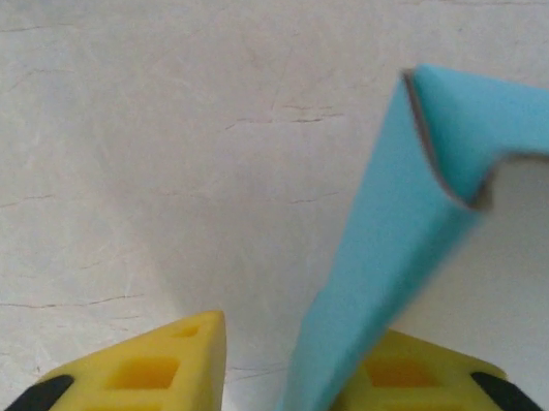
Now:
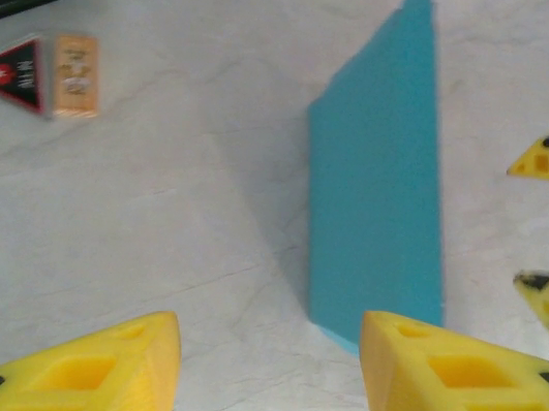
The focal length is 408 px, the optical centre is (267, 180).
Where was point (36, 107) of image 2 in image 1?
out of view
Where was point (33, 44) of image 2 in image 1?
out of view
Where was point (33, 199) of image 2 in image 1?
[35, 94]
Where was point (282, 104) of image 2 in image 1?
out of view
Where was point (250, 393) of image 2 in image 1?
out of view
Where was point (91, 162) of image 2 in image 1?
[166, 31]
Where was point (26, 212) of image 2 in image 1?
[17, 118]
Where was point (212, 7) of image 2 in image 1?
out of view
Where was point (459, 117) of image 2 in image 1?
out of view
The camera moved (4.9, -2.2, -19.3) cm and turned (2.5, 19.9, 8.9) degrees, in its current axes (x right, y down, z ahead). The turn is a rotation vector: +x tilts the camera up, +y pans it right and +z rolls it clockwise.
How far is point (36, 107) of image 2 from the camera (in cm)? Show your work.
Match in image 1: out of view, so can't triangulate
Depth by eye: about 29.4 cm
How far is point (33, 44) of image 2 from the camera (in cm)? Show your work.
Match in image 1: out of view, so can't triangulate
Depth by eye: about 29.8 cm
